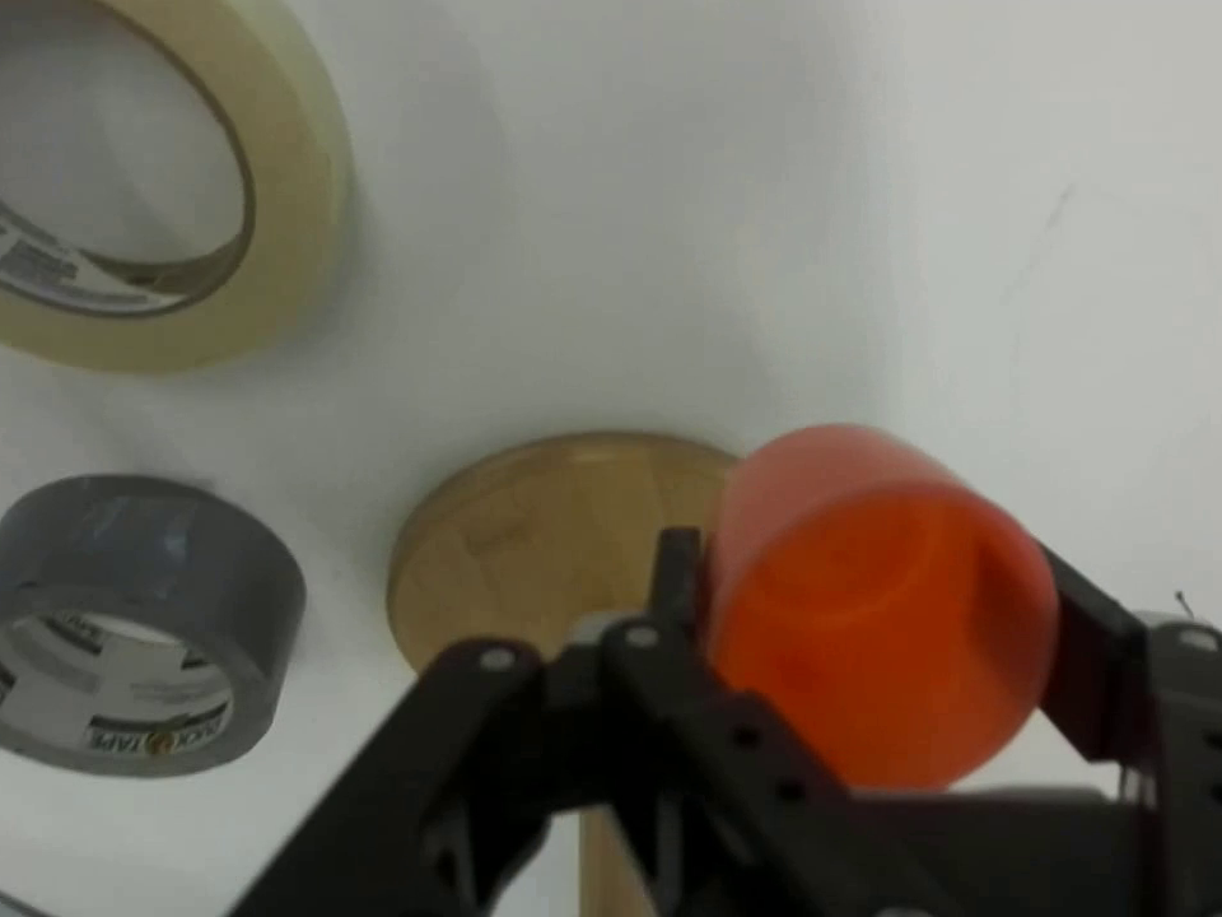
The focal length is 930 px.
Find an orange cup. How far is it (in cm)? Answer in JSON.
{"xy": [881, 581], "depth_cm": 17.4}
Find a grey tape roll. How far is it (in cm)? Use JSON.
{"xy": [139, 670], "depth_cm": 33.8}
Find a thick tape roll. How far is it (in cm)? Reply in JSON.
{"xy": [106, 313], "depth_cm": 23.6}
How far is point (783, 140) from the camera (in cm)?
24.6
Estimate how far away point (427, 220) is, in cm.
25.2
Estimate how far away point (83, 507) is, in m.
0.284
